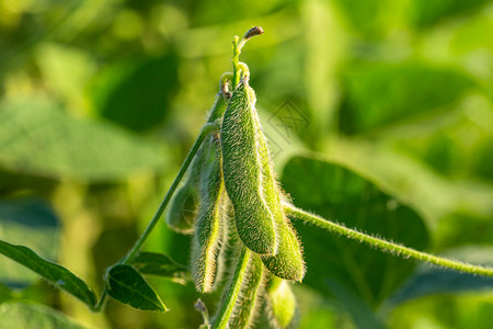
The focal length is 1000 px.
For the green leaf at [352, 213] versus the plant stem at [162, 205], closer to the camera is the plant stem.
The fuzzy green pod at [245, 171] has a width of 1.0 centimetres.
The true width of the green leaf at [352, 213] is 5.7 centimetres.
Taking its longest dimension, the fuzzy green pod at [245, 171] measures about 4.4 centimetres.
